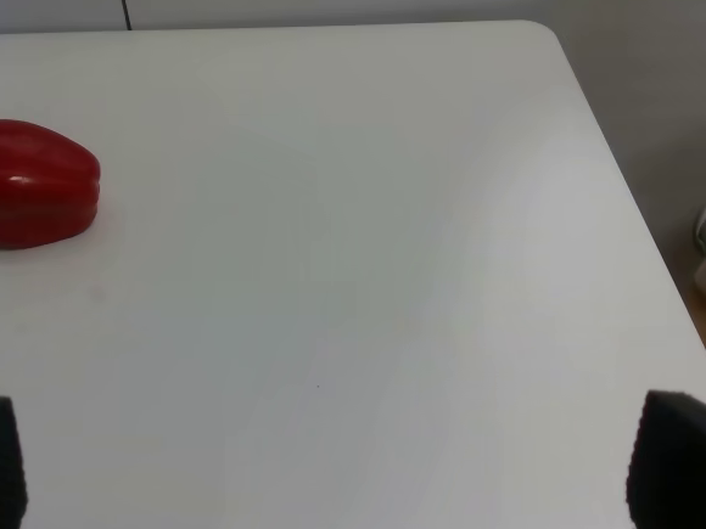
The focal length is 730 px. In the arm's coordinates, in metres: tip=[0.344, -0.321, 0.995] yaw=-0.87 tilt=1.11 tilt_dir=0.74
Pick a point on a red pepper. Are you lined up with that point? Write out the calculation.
Red pepper: at (26, 185)
Spot straight below the gripper: below the image
Error right in the image ~ -0.194 m
Error up in the image ~ 0.279 m
Image right, in the arm's axes = (cos(yaw), sin(yaw)) = (cos(-0.87), sin(-0.87)) = (0.645, -0.764)
Image up, in the arm's axes = (-sin(yaw), cos(yaw)) = (0.764, 0.645)
Move = error right * image right + error up * image up = -0.194 * (0.645, -0.764) + 0.279 * (0.764, 0.645) = (0.088, 0.328) m
Target = tip + move = (0.344, -0.321) + (0.088, 0.328) = (0.432, 0.007) m
Distance to move = sqrt(0.088**2 + 0.328**2) = 0.340 m
Lined up (within 0.02 m)? 0.340 >= 0.02, so no
